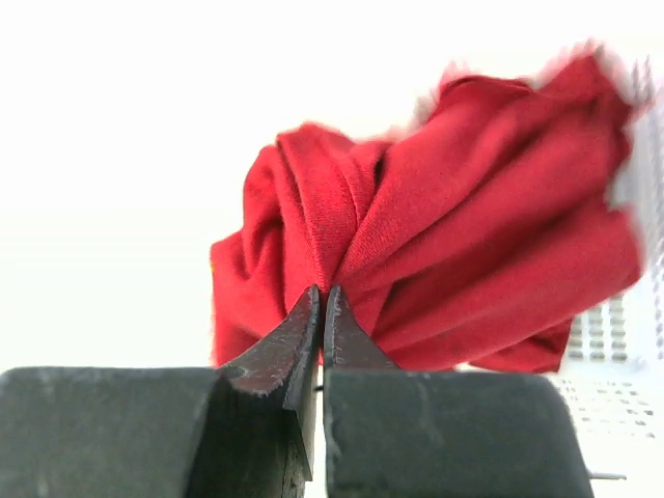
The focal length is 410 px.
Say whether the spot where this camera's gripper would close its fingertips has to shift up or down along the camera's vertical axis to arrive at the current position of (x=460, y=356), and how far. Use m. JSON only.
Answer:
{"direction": "down", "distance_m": 0.037}

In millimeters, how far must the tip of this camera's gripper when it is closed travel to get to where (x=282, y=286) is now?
24

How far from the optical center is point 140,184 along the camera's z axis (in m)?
0.518

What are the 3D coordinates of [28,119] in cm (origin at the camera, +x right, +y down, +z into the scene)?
(-44.7, -18.2, 57.7)

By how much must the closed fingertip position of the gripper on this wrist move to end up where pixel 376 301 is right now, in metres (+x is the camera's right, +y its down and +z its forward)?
(0.020, 0.004, 0.016)

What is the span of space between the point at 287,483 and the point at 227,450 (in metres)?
0.039

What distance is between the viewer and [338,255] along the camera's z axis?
14.6 centimetres

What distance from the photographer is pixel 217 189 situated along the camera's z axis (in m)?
0.481

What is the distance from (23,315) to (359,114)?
525mm

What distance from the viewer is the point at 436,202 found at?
0.555ft

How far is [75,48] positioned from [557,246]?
0.511 meters

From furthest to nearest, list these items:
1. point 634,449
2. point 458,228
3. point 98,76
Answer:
1. point 98,76
2. point 634,449
3. point 458,228

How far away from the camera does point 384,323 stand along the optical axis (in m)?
0.179

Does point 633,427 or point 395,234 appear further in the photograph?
point 633,427

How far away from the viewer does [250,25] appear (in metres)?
0.405

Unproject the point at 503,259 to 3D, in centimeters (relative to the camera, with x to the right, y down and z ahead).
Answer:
(8.3, 0.7, 20.7)

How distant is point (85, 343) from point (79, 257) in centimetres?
11.3

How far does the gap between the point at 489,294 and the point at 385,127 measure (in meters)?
0.274

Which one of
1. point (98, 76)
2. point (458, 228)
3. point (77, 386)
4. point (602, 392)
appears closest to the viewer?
point (77, 386)

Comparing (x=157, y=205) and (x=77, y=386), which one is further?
(x=157, y=205)

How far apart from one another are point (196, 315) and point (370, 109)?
11.90 inches

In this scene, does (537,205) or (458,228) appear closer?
(458,228)

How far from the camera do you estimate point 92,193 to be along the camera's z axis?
542mm

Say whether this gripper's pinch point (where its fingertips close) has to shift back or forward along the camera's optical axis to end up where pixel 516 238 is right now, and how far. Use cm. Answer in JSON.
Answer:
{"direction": "forward", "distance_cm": 5.8}

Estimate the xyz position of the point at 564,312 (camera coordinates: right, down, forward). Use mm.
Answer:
(122, 36, 221)

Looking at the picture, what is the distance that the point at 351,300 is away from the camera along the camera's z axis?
0.502ft

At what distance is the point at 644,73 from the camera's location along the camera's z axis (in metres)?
0.324
